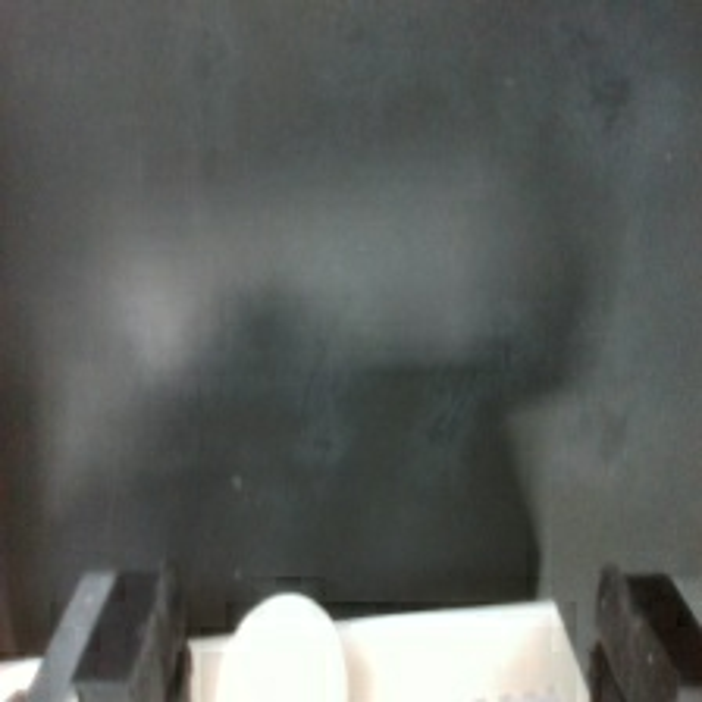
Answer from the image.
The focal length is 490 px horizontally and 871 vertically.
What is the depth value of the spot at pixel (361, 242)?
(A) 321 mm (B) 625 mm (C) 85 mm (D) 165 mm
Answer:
(C) 85 mm
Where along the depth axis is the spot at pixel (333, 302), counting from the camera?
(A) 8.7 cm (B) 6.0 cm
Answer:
(A) 8.7 cm
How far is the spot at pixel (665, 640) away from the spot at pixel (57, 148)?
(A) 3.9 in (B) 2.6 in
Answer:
(A) 3.9 in
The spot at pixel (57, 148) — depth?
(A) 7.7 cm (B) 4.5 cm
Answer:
(A) 7.7 cm
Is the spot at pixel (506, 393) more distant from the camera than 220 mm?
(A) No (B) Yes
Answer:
(A) No
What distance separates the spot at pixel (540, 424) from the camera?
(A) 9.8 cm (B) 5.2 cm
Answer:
(A) 9.8 cm
